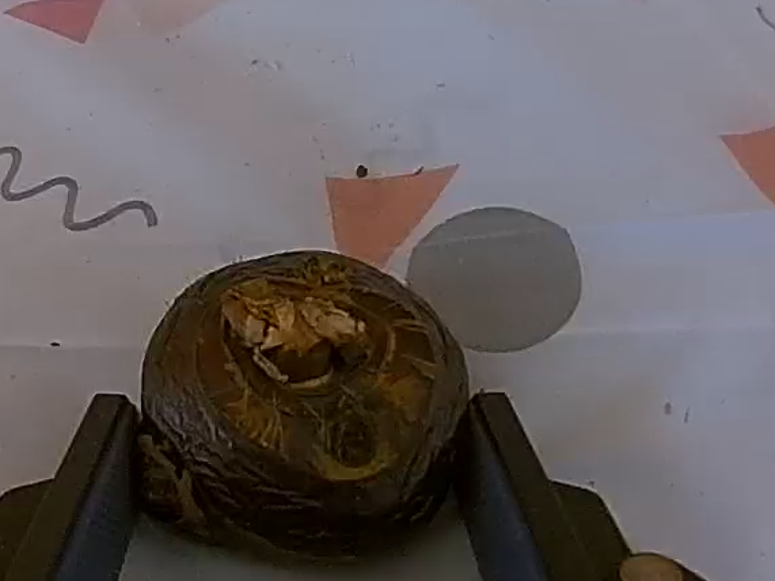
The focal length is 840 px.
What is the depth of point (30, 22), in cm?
19.8
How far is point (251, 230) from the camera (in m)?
0.151
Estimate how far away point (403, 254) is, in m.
0.146
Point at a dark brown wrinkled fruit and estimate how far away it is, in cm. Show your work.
Position in the image: (303, 387)
Edge pixels: (142, 380), (458, 425)
Apparent size = sqrt((458 - 142)^2 + (425 - 380)^2) = 319 px
True size: about 4.2 cm
Distance from the camera = focal length * true size / apparent size = 840 * 4.2 / 319 = 11.1 cm
